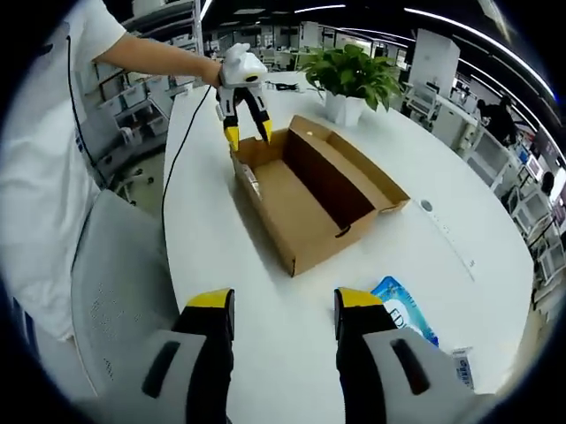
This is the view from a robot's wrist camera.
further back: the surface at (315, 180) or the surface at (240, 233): the surface at (315, 180)
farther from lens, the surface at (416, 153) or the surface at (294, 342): the surface at (416, 153)
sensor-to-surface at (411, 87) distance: 207.9 cm
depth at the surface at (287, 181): 43.2 cm
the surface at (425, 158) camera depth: 53.5 cm
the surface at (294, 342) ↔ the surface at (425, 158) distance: 72.0 cm
